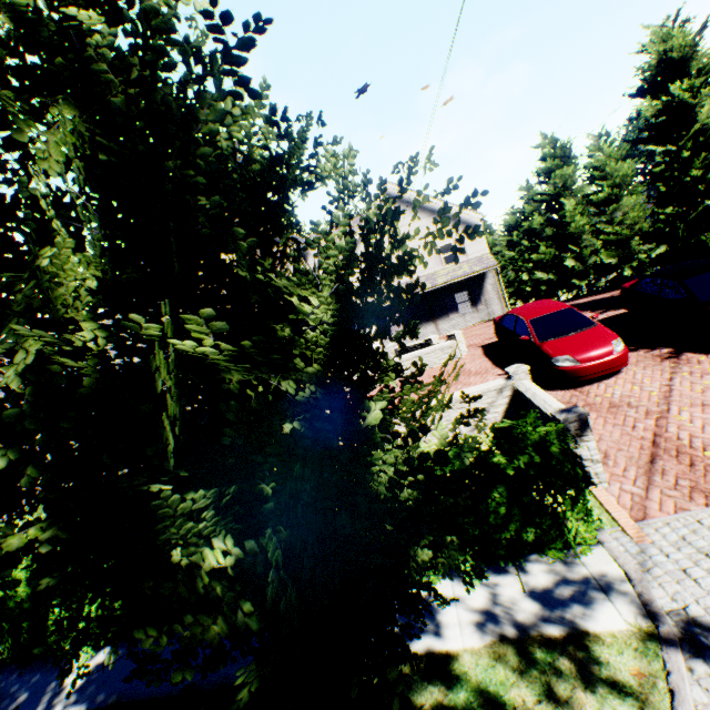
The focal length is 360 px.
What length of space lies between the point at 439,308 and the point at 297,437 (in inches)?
988

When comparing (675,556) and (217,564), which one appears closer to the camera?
(217,564)

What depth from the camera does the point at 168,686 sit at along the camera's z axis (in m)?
4.92

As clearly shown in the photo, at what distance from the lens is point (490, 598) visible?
4578mm

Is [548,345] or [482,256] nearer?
[548,345]

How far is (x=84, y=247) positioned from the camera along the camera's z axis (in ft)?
6.98

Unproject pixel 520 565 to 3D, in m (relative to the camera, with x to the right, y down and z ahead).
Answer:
(2.31, 2.93, 4.95)

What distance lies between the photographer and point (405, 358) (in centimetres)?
1366

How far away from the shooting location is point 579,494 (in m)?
4.78

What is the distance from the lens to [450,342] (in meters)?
13.3

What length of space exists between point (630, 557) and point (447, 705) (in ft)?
9.66

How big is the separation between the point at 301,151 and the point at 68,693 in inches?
143

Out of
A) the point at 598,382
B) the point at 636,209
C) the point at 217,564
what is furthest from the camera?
the point at 636,209

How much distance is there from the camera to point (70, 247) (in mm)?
1706

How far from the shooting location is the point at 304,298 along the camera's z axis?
2.40 meters

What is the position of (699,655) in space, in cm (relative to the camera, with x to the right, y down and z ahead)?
(321, 280, 331)

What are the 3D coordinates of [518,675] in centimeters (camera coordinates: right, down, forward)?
(166, 325, 360)

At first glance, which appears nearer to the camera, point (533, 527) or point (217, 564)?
point (217, 564)

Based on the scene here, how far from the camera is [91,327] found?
1826mm

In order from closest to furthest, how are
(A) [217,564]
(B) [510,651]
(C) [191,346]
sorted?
(C) [191,346], (A) [217,564], (B) [510,651]

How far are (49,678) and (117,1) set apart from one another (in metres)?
9.09

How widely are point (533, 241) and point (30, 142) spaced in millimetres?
35511

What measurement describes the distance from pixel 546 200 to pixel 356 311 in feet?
96.5
